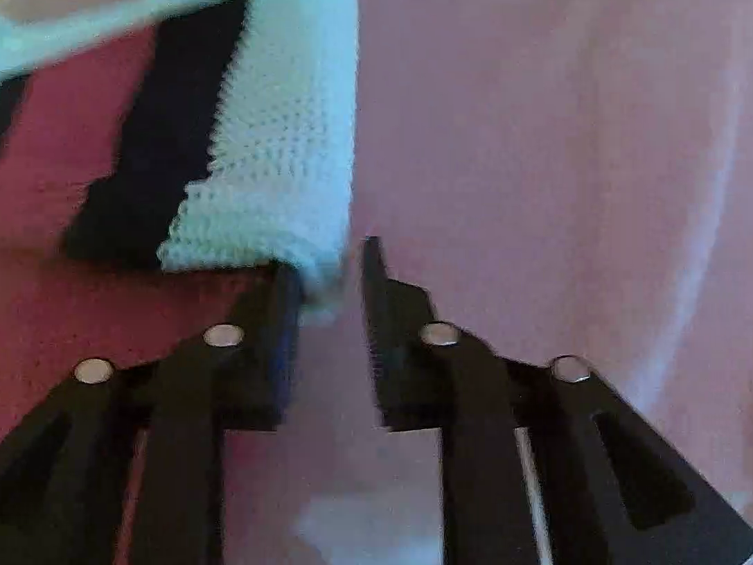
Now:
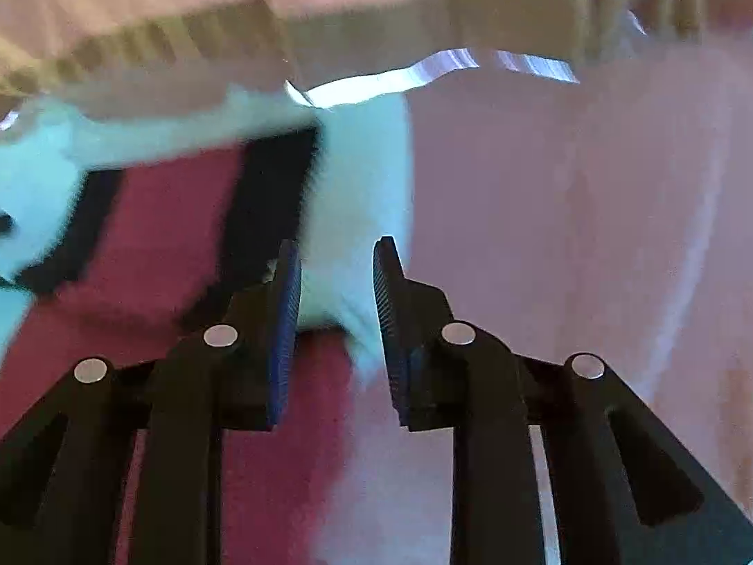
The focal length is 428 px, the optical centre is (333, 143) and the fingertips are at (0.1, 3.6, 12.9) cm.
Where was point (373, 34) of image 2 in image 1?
out of view
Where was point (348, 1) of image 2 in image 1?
out of view
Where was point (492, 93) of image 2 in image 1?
out of view
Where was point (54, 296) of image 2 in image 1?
out of view
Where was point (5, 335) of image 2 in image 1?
out of view
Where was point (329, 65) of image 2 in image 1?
out of view
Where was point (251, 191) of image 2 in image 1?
[162, 86]
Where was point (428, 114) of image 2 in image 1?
out of view
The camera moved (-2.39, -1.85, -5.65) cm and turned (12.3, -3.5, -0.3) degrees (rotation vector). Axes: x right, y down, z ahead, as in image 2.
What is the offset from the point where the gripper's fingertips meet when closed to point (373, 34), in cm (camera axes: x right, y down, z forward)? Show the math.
Same point in image 1: out of view, so can't triangulate
Estimated depth ~ 35.2 cm
Right of the camera ~ 3.4 cm
Down from the camera ~ -9.2 cm
From the fingertips = (right, down, depth) - fingertips = (3.4, -9.2, 35.2) - (0.1, 3.6, 12.9) = (3.3, -12.8, 22.3) cm
Between the fingers? no
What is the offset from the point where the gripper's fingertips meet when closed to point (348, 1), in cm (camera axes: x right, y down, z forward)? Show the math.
Same point in image 1: out of view, so can't triangulate
Estimated depth ~ 33.3 cm
Right of the camera ~ 1.2 cm
Down from the camera ~ -11.5 cm
From the fingertips = (right, down, depth) - fingertips = (1.2, -11.5, 33.3) - (0.1, 3.6, 12.9) = (1.1, -15.1, 20.4) cm
Between the fingers? no
